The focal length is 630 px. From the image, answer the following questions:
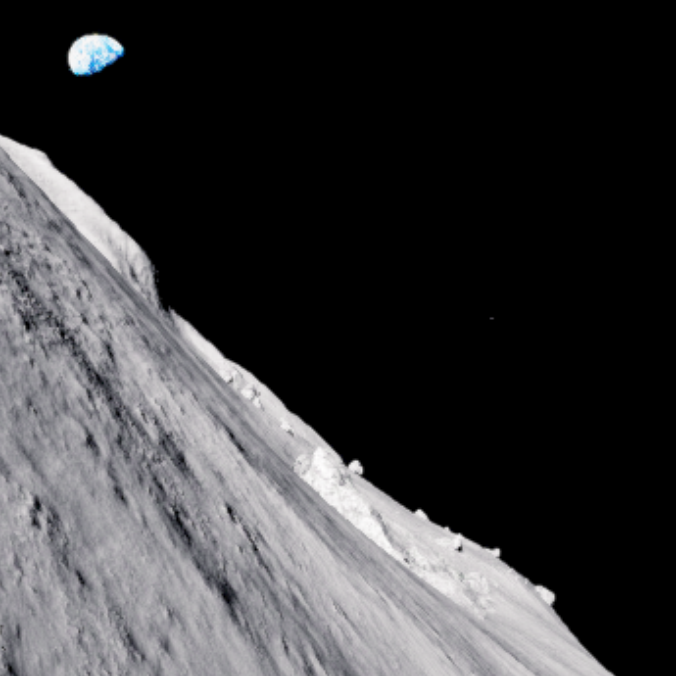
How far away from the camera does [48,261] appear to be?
29.5 m

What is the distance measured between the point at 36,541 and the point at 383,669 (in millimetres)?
16865

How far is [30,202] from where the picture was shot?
45296mm

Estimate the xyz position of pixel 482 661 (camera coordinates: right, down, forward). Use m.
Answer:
(8.39, 19.32, 43.17)

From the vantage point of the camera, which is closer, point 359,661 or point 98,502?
point 98,502

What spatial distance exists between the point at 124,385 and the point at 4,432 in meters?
11.6

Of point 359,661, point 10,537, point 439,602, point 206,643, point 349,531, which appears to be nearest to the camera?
point 10,537

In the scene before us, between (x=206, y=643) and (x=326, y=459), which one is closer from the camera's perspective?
(x=206, y=643)

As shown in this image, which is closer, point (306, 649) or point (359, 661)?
point (306, 649)

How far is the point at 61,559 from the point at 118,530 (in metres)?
2.77

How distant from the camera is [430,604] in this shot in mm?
48042

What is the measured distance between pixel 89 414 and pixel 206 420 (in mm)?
17616

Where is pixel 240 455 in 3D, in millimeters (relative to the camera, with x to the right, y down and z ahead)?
(-5479, 6072, 34395)

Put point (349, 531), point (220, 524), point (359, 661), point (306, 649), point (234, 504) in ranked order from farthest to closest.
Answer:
point (349, 531)
point (234, 504)
point (359, 661)
point (220, 524)
point (306, 649)

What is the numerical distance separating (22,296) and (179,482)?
8000 mm

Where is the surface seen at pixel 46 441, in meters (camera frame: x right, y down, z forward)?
(-6.21, 2.14, 12.97)

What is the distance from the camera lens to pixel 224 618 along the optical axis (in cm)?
1476

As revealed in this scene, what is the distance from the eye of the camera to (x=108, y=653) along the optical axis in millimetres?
9708

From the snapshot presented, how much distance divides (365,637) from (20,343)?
16641mm

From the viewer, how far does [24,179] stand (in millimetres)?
57998

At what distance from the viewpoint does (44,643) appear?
8471 millimetres

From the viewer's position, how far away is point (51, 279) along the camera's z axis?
87.4ft

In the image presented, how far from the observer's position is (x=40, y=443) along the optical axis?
498 inches
